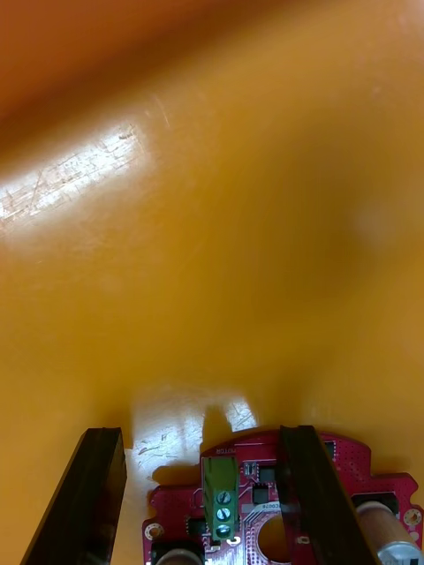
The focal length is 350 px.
Query: Identify the one closer to the camera: pixel 238,179 or pixel 208,550.
Result: Pixel 238,179
Query: I'd like to know the distance between pixel 208,550 and pixel 130,286.
Result: 9.1 cm
Query: How far does pixel 45,186 lie from the point of view of this shot?
Result: 8.6 cm
